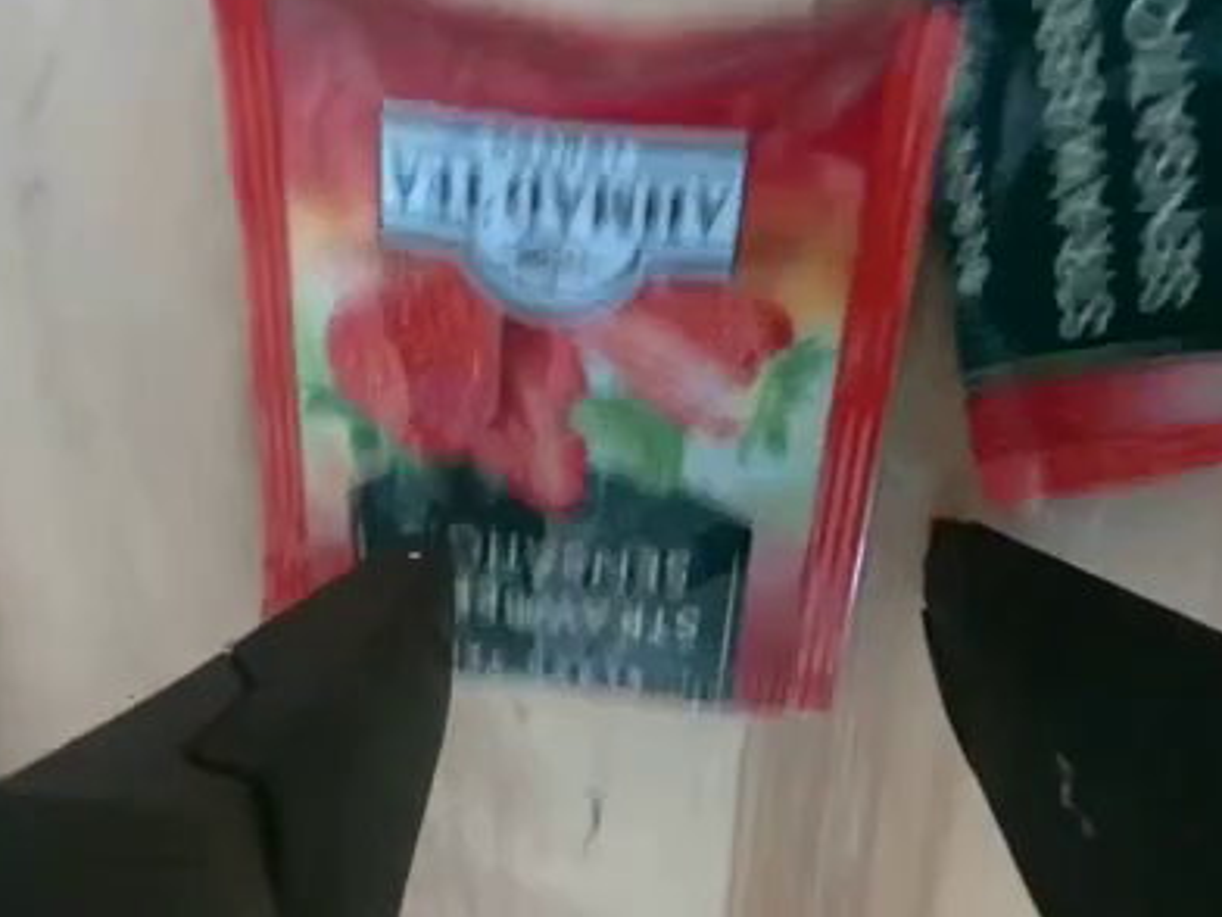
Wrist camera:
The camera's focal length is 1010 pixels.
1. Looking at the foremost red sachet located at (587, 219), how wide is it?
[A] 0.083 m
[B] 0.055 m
[B] 0.055 m
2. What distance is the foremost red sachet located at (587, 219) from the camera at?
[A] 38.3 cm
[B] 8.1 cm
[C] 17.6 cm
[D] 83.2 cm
[B] 8.1 cm
